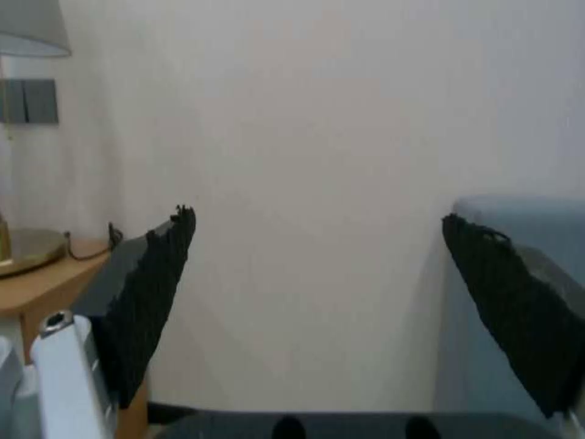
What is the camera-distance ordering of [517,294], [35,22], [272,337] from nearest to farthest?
[517,294], [35,22], [272,337]

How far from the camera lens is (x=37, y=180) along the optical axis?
860 mm

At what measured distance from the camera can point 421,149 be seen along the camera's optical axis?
2.388 ft

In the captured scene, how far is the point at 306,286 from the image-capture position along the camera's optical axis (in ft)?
2.685

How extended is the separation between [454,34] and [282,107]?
0.416 metres

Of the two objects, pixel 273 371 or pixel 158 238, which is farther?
pixel 273 371

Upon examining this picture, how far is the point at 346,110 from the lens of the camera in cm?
73.5

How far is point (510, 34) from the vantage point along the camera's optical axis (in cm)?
66.5

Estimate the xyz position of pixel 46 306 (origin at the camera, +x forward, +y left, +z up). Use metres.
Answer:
(0.563, 0.470, -0.128)

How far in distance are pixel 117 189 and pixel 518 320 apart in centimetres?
94.1

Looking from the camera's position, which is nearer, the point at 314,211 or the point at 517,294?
the point at 517,294

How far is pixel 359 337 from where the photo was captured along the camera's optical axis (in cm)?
82.3

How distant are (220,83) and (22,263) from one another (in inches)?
20.61

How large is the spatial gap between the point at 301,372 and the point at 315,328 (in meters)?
0.114

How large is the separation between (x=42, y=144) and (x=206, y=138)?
1.594 ft

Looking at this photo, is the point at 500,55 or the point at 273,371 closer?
the point at 500,55

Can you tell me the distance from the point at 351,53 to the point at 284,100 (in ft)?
0.598

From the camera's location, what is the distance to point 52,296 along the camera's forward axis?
0.573m

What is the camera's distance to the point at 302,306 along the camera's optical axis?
0.829 meters

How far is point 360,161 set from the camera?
0.751 m

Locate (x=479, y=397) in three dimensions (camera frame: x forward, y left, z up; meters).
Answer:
(0.602, -0.378, -0.274)

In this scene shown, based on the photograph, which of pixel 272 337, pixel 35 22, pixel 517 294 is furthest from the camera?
pixel 272 337

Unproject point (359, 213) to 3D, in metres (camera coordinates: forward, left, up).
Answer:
(0.770, -0.171, 0.008)
